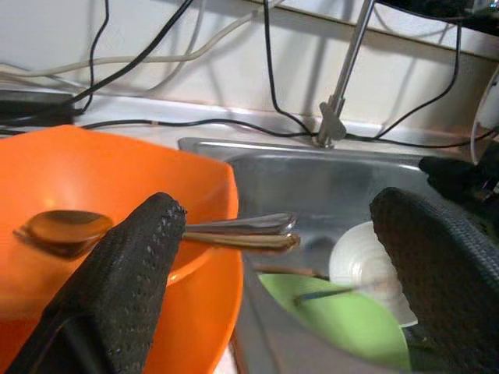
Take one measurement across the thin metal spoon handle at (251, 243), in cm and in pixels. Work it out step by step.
Real size ≈ 5.1 cm
Edge pixels: (204, 242), (298, 244)
Size in pixels = √((298 − 204)² + (244 − 242)²) = 94 px
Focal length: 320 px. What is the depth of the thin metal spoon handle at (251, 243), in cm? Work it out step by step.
Distance from the camera = focal length × real size ÷ size in pixels = 320 × 5.1 ÷ 94 = 17.4 cm
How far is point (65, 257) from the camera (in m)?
0.214
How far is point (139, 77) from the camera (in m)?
0.475
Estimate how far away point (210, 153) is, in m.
0.440
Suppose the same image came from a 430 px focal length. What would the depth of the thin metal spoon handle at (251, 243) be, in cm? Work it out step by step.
Distance from the camera = focal length × real size ÷ size in pixels = 430 × 5.1 ÷ 94 = 23.3 cm
